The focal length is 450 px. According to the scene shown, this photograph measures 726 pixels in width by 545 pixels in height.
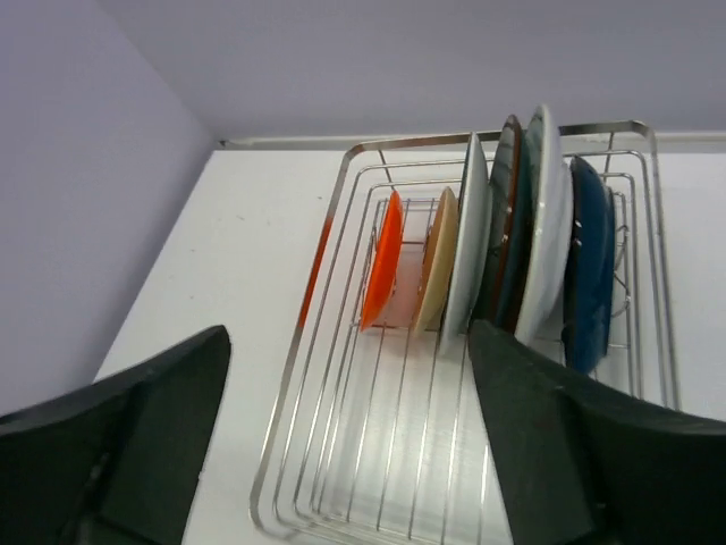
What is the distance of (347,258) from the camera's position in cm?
57.8

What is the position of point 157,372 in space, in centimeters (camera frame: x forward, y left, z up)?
(10.0, 4.7, -2.2)

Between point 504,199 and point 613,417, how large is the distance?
0.256 m

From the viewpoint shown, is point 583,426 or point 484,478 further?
point 484,478

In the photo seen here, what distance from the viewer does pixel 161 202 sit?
0.745 m

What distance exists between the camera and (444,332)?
34.6cm

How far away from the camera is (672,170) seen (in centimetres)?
48.5

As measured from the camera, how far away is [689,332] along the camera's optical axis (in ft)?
1.333

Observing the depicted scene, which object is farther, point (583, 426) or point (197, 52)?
point (197, 52)

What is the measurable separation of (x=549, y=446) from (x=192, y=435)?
0.087m

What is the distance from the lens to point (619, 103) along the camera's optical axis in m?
0.512

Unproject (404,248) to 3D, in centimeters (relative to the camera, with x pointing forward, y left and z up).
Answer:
(55.4, -4.8, 3.4)

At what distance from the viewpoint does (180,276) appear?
667 mm

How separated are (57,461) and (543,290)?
280mm

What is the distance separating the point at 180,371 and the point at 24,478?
5.0cm

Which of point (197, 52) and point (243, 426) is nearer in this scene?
point (243, 426)

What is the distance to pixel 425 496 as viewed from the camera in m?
0.417
